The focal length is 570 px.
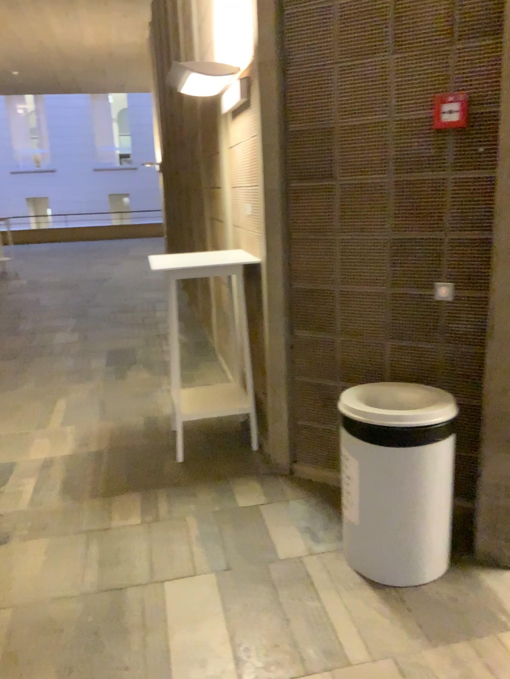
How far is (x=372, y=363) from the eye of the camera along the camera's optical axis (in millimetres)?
2807

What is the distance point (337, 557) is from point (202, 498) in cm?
81

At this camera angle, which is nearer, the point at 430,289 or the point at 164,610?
the point at 164,610

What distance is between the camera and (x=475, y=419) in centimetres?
231

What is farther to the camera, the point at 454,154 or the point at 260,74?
the point at 260,74

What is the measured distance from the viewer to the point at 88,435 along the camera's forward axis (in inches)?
149

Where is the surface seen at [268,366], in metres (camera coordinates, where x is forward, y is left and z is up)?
(3.07, -0.08, -0.18)

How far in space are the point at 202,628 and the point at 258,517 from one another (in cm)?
74

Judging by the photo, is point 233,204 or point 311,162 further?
point 233,204

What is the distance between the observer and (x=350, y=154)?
2.60 metres

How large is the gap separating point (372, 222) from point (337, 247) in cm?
20

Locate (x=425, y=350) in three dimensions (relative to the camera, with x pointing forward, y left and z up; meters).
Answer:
(2.64, -0.80, -0.08)

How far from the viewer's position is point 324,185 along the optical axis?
2.70 metres

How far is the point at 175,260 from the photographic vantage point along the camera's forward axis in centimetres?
319

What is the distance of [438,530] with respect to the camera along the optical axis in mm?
2281

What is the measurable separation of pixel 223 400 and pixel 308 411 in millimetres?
851

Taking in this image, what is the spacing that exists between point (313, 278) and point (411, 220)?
56 centimetres

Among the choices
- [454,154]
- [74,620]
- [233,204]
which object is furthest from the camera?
[233,204]

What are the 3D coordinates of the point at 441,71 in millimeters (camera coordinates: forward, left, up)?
(2332, -768, 1070)

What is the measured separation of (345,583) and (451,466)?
0.64 metres

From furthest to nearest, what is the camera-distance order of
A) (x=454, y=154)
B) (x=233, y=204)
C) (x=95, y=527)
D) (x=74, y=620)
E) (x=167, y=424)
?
1. (x=167, y=424)
2. (x=233, y=204)
3. (x=95, y=527)
4. (x=454, y=154)
5. (x=74, y=620)

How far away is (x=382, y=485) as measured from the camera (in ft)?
7.17

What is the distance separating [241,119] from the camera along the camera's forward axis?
10.4 feet
